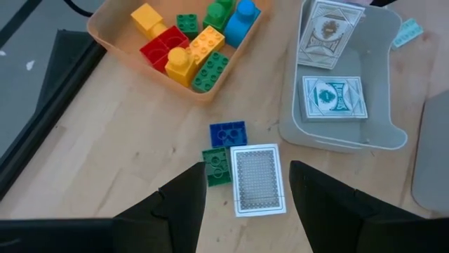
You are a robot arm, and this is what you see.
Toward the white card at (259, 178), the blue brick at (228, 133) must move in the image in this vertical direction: down.
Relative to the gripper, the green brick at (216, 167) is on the left.
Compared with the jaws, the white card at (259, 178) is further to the right in the image.
